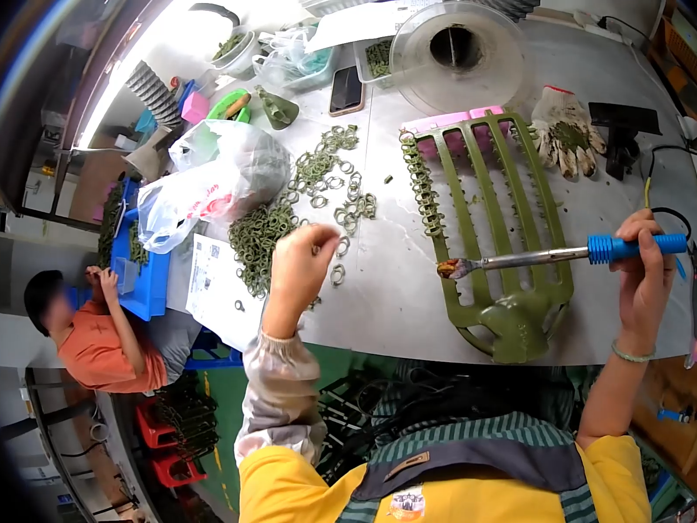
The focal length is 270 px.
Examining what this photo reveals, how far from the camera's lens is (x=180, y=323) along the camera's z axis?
3.161ft

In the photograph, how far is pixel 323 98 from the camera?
1.766 feet

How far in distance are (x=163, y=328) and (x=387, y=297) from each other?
1.028 metres

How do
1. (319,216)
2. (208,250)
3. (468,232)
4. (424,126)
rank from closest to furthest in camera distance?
1. (468,232)
2. (424,126)
3. (319,216)
4. (208,250)

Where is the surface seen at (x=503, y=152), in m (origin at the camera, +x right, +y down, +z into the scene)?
(0.206, -0.153, 0.299)

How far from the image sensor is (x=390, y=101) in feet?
1.523

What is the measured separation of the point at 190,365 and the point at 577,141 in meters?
1.620

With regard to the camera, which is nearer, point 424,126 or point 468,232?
point 468,232

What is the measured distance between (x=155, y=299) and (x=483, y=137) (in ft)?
3.022

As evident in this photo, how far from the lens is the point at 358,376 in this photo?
3.618 feet

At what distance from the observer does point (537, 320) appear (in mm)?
264

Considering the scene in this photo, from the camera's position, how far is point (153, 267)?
0.656 m

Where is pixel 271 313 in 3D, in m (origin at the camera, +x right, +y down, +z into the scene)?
(-0.092, 0.060, 0.305)

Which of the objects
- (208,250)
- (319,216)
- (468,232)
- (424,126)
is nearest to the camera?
(468,232)

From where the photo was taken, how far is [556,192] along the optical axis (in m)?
0.321

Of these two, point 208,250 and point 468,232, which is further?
point 208,250

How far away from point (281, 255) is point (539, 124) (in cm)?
46.6

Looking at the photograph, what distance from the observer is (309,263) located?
31.9 centimetres

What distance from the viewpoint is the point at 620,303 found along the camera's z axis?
17.0cm

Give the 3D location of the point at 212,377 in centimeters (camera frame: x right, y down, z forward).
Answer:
(-104.8, 84.8, 169.3)

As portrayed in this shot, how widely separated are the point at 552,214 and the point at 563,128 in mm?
208

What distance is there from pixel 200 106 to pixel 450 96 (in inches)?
33.32
